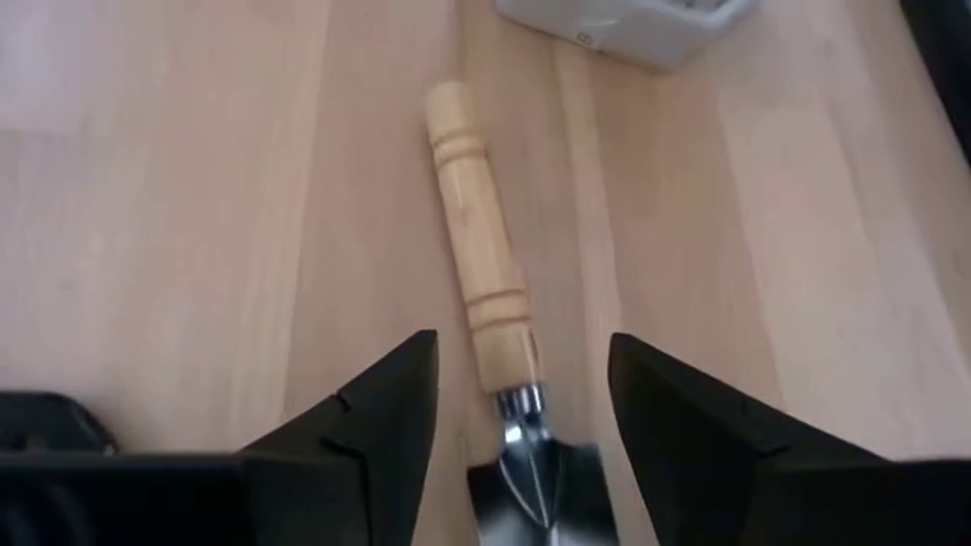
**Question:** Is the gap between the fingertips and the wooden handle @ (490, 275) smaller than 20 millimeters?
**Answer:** no

